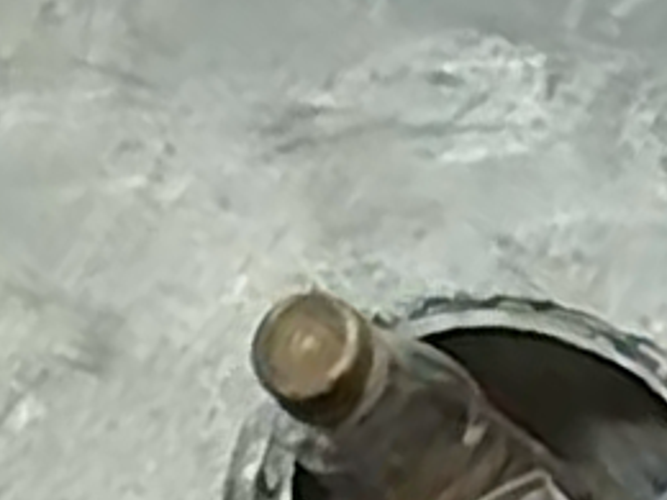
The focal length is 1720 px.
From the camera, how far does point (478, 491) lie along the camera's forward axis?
0.522 metres

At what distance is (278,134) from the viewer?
81.3 centimetres

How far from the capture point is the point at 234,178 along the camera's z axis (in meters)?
0.793

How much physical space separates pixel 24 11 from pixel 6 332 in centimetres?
20.0

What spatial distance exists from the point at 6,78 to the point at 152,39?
0.246 feet

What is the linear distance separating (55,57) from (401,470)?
0.400m

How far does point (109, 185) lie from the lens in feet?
2.583

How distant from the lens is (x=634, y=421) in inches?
23.19

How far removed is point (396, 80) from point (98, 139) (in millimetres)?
148

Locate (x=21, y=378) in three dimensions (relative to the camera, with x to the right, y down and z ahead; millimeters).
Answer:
(-131, 54, 716)

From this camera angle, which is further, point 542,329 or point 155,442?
point 155,442

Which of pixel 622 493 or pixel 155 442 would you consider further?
pixel 155 442

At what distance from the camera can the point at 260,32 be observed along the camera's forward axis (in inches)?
33.97

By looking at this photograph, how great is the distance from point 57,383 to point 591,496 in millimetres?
234

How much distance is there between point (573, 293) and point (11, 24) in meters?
0.309

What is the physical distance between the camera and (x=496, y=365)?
61.1cm

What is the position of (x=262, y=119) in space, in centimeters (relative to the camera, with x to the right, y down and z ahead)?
(-3.4, -6.2, 82.1)

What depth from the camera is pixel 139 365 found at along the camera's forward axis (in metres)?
0.724

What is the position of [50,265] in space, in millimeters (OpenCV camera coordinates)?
(-125, 7, 759)

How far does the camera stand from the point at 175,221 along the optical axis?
77.6 centimetres
